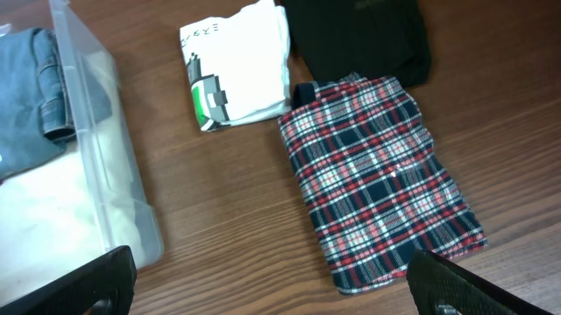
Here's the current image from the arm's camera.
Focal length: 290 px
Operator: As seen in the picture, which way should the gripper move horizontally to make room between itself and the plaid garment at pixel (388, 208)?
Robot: left
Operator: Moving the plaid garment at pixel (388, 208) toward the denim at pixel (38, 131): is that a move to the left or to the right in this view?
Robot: left
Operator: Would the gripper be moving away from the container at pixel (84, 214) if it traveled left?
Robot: no
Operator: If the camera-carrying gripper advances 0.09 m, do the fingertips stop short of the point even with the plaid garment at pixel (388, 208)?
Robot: yes
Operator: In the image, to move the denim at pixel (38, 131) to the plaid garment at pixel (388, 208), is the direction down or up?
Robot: down
